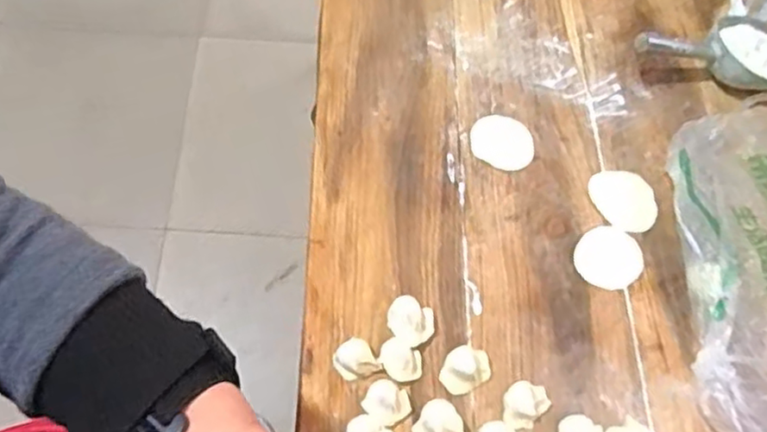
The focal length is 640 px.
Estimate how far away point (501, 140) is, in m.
0.68
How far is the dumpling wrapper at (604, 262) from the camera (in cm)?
62.5
